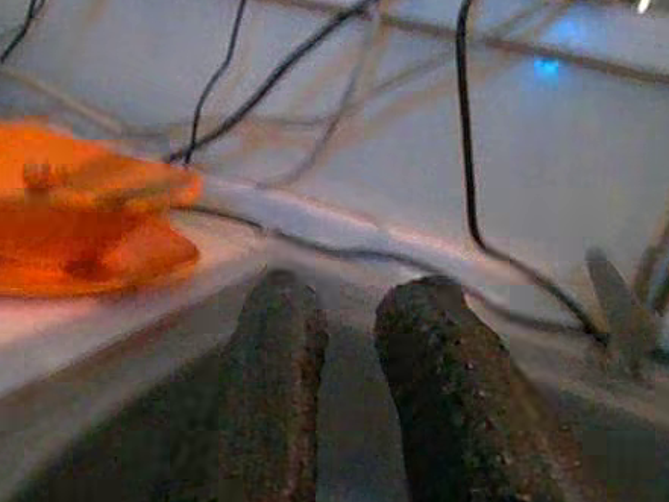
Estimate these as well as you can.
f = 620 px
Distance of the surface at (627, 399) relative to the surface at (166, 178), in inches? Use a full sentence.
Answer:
The segment joining the surface at (166, 178) and the surface at (627, 399) has a length of 13.8 inches.
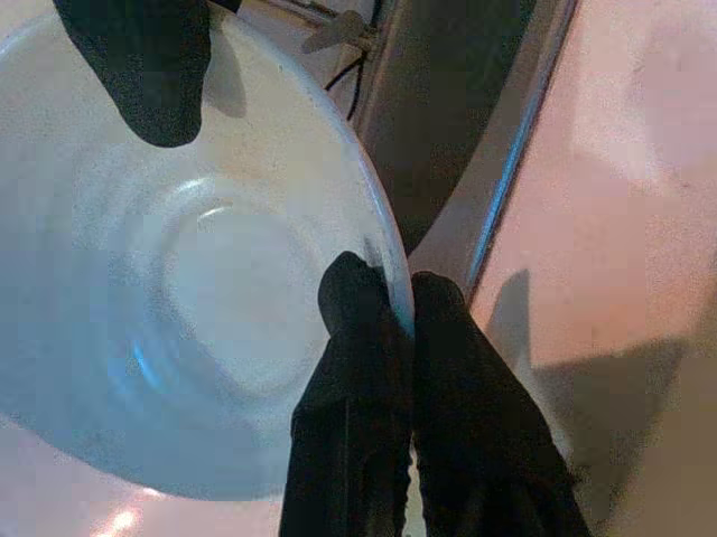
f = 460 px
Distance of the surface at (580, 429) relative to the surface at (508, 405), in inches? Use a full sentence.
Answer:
The segment joining the surface at (508, 405) and the surface at (580, 429) has a length of 2.1 inches.
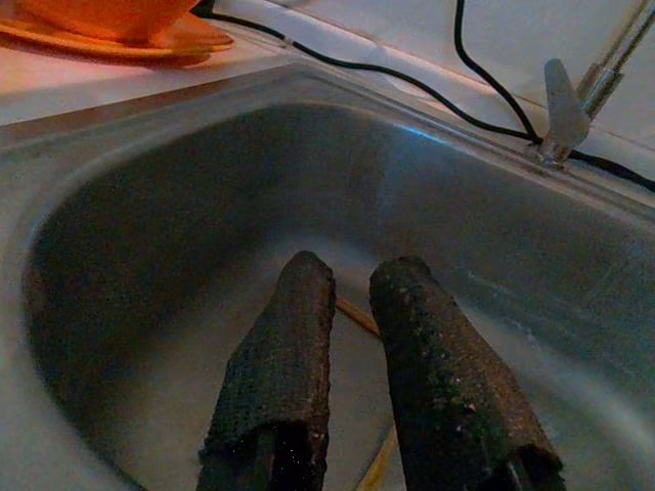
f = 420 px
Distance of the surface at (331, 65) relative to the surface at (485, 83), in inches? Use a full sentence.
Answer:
The segment joining the surface at (485, 83) and the surface at (331, 65) has a length of 6.5 inches.
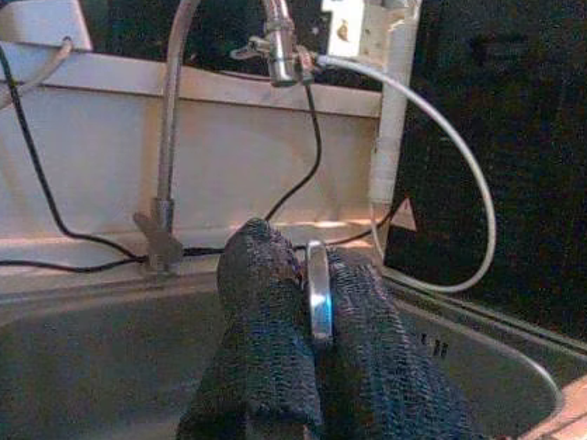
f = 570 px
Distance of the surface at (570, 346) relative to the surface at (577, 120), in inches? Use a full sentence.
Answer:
The segment joining the surface at (577, 120) and the surface at (570, 346) has a length of 9.3 inches.
